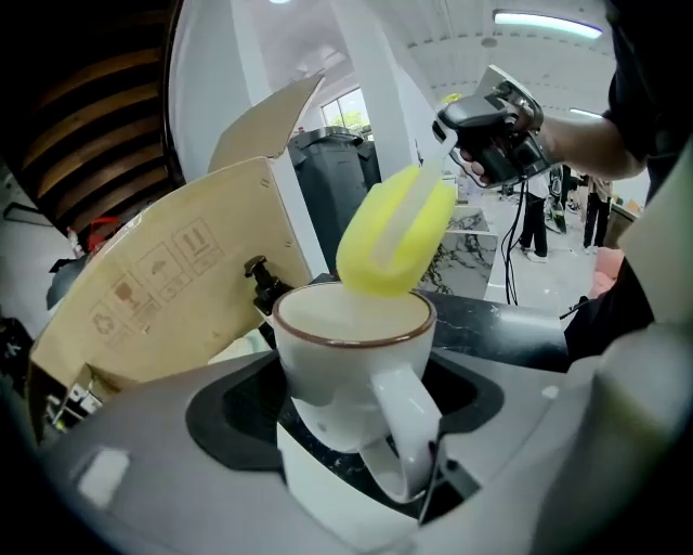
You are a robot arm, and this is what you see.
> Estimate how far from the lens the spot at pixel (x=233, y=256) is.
224 mm.
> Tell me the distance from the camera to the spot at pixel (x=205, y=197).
166 mm.
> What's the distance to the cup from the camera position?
62 mm.
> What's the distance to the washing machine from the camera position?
I can't see the washing machine here.
